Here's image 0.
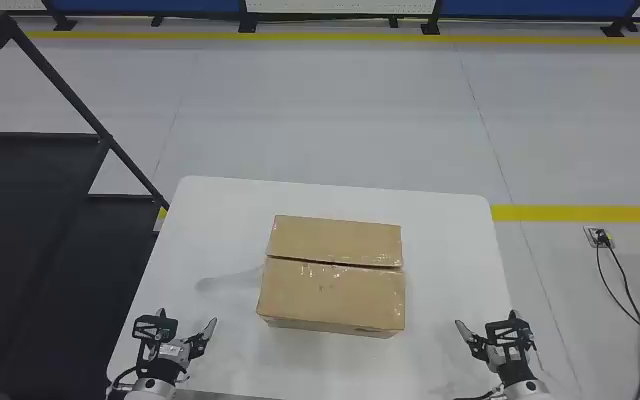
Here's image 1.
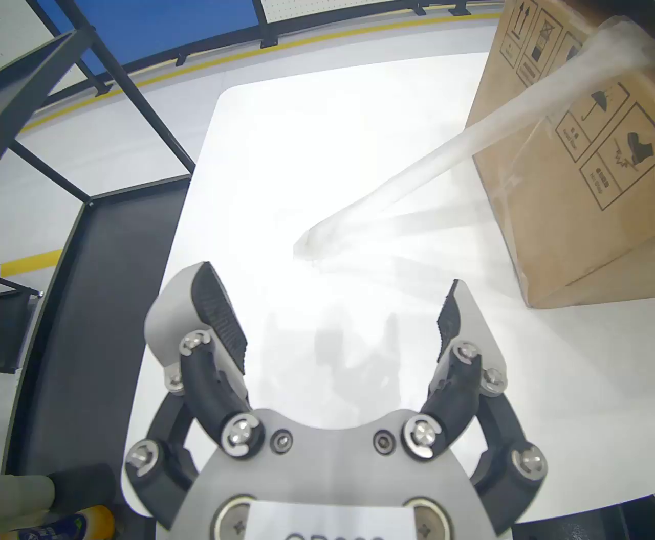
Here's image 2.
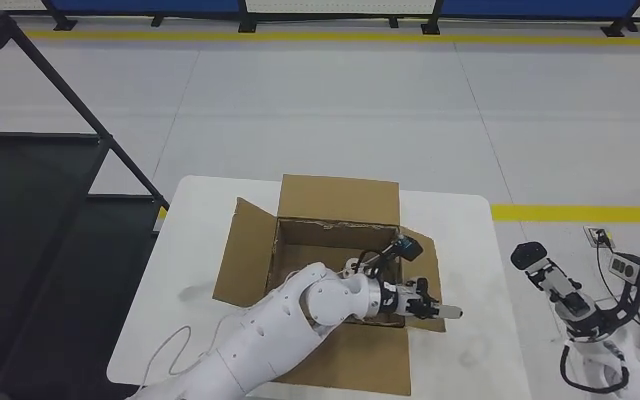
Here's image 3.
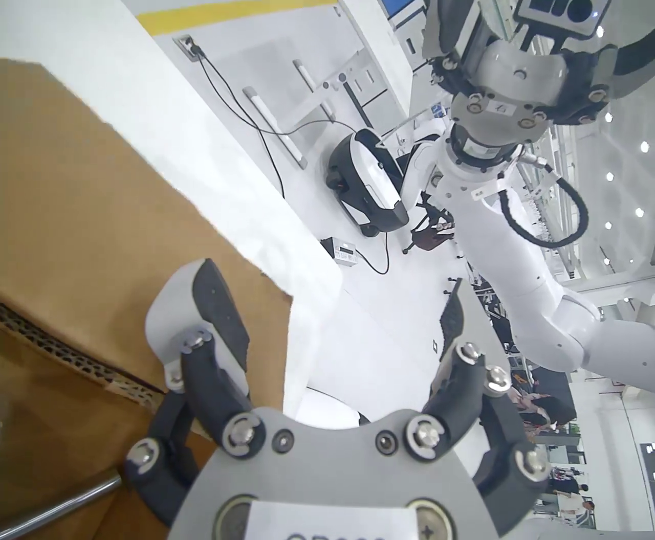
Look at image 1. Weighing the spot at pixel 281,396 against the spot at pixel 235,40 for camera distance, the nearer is the spot at pixel 281,396.
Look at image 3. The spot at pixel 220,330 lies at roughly 92 mm from the camera.
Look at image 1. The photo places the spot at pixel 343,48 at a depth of 1550 mm.
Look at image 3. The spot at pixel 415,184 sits 1496 mm from the camera.
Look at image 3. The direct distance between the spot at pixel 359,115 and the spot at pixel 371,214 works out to 1236 mm.
